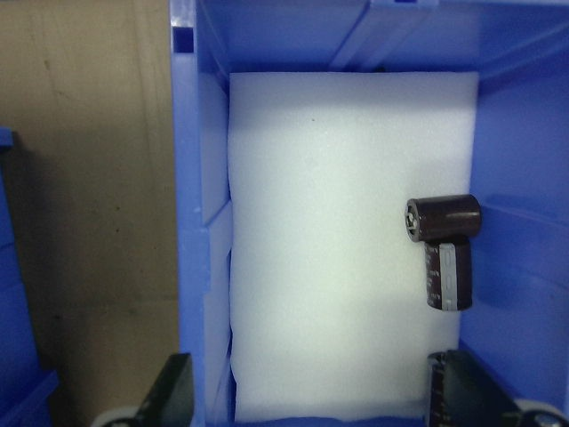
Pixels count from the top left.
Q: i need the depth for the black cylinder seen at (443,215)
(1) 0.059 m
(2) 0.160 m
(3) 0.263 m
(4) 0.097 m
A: 3
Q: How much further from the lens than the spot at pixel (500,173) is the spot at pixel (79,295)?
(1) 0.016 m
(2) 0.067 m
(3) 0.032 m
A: 2
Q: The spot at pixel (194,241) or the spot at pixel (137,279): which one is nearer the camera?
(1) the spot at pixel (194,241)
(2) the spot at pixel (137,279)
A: 1
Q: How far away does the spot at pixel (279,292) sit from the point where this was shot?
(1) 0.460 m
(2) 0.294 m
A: 2
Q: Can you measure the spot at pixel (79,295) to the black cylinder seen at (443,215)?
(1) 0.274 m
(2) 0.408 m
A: 1
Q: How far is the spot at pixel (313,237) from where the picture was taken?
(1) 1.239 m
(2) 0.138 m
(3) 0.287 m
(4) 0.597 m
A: 3
